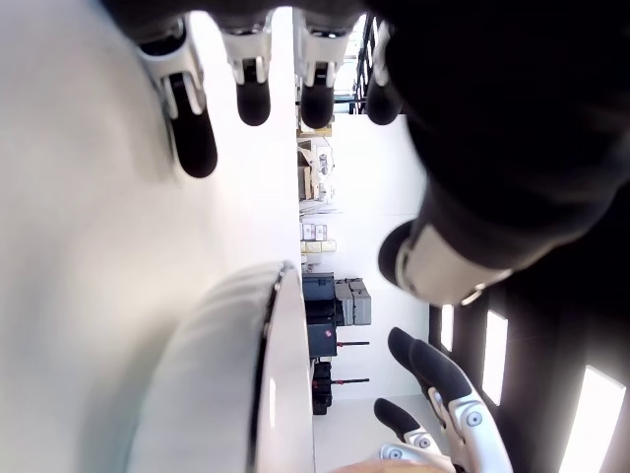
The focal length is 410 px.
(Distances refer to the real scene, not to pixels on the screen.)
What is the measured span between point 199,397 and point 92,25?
85 millimetres

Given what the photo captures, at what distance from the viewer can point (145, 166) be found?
0.368 ft

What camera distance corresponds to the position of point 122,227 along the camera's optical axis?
100mm

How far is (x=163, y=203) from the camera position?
12.9cm

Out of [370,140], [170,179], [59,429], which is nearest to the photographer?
[59,429]

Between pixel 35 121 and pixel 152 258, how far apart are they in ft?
0.215

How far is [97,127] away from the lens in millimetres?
83

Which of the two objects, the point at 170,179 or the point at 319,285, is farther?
the point at 319,285

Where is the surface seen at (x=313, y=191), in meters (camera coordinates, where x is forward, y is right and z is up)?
(3.674, 0.001, 0.470)

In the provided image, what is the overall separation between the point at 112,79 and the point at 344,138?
3590 mm

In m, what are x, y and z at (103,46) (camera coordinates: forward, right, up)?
(0.080, -0.051, 0.048)

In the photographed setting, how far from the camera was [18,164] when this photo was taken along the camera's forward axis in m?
0.056

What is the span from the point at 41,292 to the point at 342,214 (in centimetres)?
368.8

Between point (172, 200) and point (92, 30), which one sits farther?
point (172, 200)

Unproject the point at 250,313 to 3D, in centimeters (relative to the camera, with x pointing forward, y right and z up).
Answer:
(8.5, -1.3, -1.5)

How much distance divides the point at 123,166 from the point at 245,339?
0.057 metres

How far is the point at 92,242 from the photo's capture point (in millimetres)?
84

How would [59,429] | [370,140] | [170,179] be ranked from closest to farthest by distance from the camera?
[59,429] < [170,179] < [370,140]

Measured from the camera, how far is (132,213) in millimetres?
105

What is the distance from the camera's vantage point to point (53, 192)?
0.068m

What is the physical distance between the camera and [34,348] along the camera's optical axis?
0.061 meters

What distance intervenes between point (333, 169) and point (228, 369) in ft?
11.875
